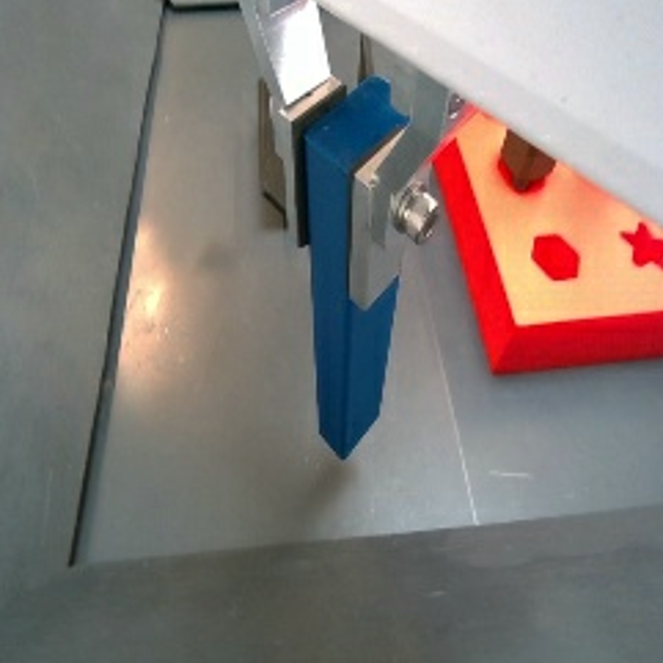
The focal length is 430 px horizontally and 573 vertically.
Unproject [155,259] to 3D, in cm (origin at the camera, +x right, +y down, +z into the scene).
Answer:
(-15.0, -4.6, 36.2)

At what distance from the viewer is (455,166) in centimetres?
36.8

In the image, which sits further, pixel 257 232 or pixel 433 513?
pixel 257 232

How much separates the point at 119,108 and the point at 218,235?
5.92 inches

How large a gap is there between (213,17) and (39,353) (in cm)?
39.9

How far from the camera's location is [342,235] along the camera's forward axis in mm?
139

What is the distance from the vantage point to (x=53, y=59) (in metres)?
0.365

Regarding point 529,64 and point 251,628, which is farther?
point 251,628

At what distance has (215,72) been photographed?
1.573 feet

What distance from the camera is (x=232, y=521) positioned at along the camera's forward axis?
27.2 cm

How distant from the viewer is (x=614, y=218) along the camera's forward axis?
0.325 m

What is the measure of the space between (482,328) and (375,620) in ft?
0.635

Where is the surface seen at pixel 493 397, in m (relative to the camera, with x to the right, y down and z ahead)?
(0.118, 0.036, 0.315)

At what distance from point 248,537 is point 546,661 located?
0.549 ft

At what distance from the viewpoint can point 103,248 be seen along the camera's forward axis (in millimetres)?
340

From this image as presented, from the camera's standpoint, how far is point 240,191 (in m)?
0.400

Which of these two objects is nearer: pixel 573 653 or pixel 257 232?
pixel 573 653

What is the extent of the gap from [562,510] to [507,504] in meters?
0.036

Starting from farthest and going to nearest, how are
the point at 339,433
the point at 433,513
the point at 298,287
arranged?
the point at 298,287
the point at 433,513
the point at 339,433

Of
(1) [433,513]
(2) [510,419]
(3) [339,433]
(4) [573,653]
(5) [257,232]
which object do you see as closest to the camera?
(4) [573,653]

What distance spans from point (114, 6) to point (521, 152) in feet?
1.402

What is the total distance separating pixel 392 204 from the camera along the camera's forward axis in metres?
0.117

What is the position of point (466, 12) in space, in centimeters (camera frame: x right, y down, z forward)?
(2.1, -3.7, 6.7)
